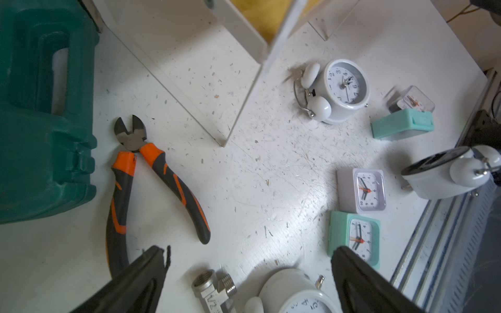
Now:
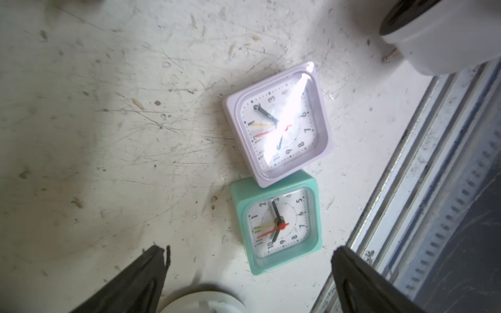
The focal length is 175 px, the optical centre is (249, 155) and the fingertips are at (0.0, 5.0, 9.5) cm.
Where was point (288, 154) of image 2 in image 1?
[366, 205]
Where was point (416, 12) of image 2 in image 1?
[419, 170]
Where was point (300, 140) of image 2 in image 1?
[371, 201]
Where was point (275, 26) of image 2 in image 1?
[360, 153]
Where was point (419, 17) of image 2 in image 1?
[421, 172]
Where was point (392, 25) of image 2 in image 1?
[408, 173]
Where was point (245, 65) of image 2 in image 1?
[348, 162]
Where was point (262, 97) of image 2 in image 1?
[360, 175]
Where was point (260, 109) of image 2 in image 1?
[361, 179]
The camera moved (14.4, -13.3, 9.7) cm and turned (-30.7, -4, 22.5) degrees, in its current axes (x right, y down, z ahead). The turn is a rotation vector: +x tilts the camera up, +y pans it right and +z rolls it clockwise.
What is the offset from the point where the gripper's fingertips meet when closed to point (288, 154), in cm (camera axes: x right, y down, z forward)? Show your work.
Same point in image 1: (366, 205)
Lens distortion: small, but non-square pixels can throw off triangulation
Depth ≈ 12.4 cm
Right of the camera = (x - centre x) * depth / focal length = (288 - 249) * 12.4 / 175 = 2.8 cm
Down from the camera = (y - centre y) * depth / focal length = (154 - 155) * 12.4 / 175 = -0.1 cm
From the fingertips = (right, down, depth) - fingertips = (2.8, -0.1, 12.4) - (0.0, 5.0, 9.5) = (2.8, -5.1, 2.9) cm
If I closed now, would that point be between the fingertips? no
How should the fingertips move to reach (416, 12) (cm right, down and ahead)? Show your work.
Same point in image 1: (419, 170)
Lens distortion: small
Without the rotation = (419, 170) rotated by (30.7, 4, -22.5) degrees = (460, -29)
Shift in x = 460 - 416 = 44 px
Pixels from centre = 460 - 249 = 211 px
Depth = (focal length * move right - pixels from centre * move ahead) / shift = (175 * 14.4 - 211 * 9.7) / 44 = (2520 - 2046.7) / 44 = 473.3 / 44 = 10.8 cm
Right of the camera ≈ 10.3 cm
Down from the camera ≈ -8.4 cm
From the fingertips = (right, down, depth) - fingertips = (10.3, -8.4, 10.8) - (0.0, 5.0, 9.5) = (10.3, -13.4, 1.3) cm
If I closed now, would that point be between the fingertips? no
